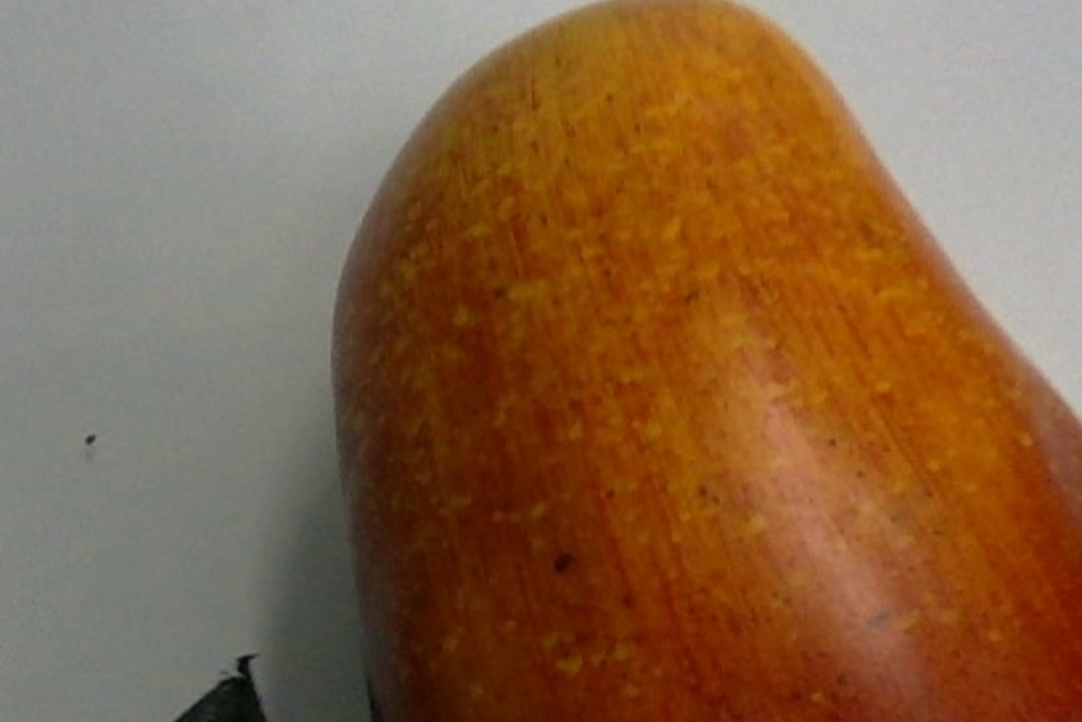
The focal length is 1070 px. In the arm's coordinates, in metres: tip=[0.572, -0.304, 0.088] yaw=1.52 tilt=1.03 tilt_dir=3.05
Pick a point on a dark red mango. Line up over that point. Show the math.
Dark red mango: at (776, 628)
Where the gripper would land: (683, 703)
Gap right in the picture ~ 0.000 m
Gap up in the picture ~ -0.007 m, after correcting for the viewing angle (in raw pixels, the point is above the landing spot)
Picture right, in the arm's axes = (cos(yaw), sin(yaw)) = (cos(1.52), sin(1.52)) = (0.051, 0.999)
Picture up, in the arm's axes = (-sin(yaw), cos(yaw)) = (-0.999, 0.051)
Move = gap right * picture right + gap up * picture up = 0.000 * (0.051, 0.999) + (-0.007) * (-0.999, 0.051) = (0.007, 0.000) m
New position = tip + move = (0.572, -0.304) + (0.007, 0.000) = (0.579, -0.304) m
Length of the move = sqrt(0.007**2 + 0.000**2) = 0.007 m
Lined up before the move (within 0.02 m)? 0.007 < 0.02, so yes
